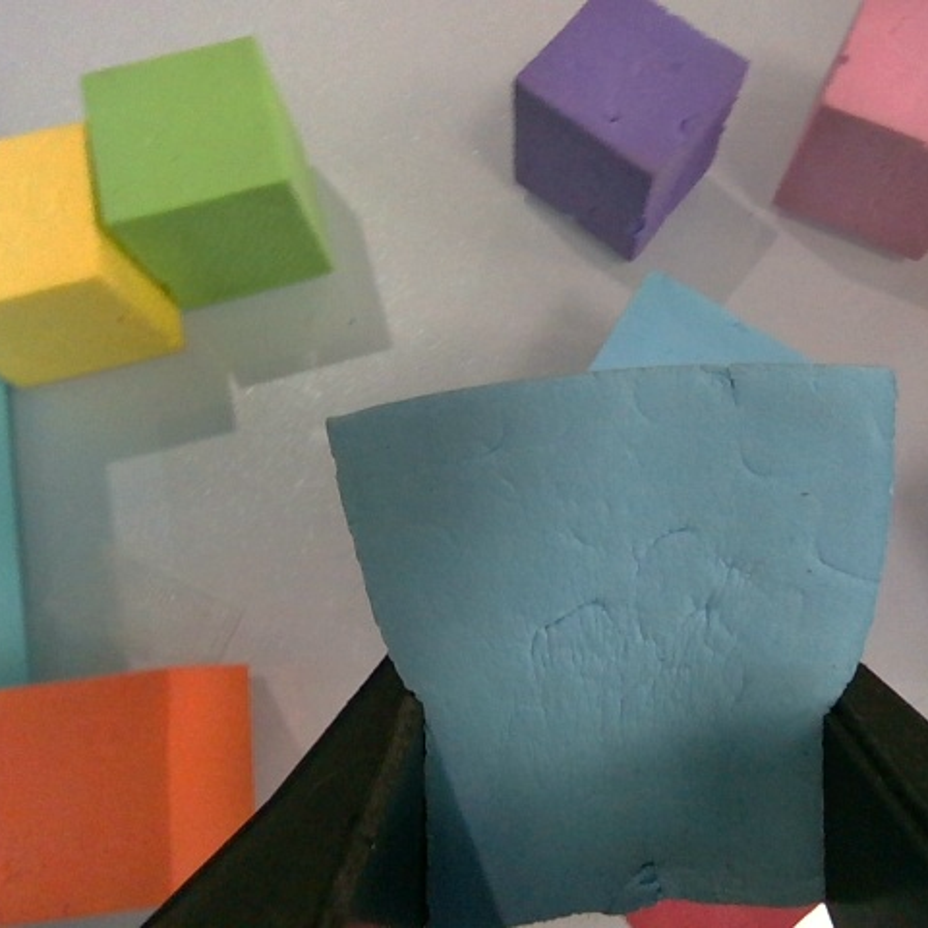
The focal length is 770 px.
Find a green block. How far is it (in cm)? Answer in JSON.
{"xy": [205, 176], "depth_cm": 24.1}
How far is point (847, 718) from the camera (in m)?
0.08
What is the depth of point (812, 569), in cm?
8.3
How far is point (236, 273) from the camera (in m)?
0.28
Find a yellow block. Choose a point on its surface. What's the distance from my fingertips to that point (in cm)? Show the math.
Where the fingertips would meet: pixel (599, 636), depth ≈ 10.2 cm
Yellow block: pixel (33, 250), depth ≈ 23.5 cm
Forward = object depth − fingertip depth = 23.5 − 10.2 = 13.3 cm
Right of the fingertips ≈ -16.2 cm
Down from the fingertips ≈ -9.0 cm
Straight-line distance = √(forward² + right² + down²) = √(13.3² + (-16.2)² + (-9.0)²) = 22.8 cm
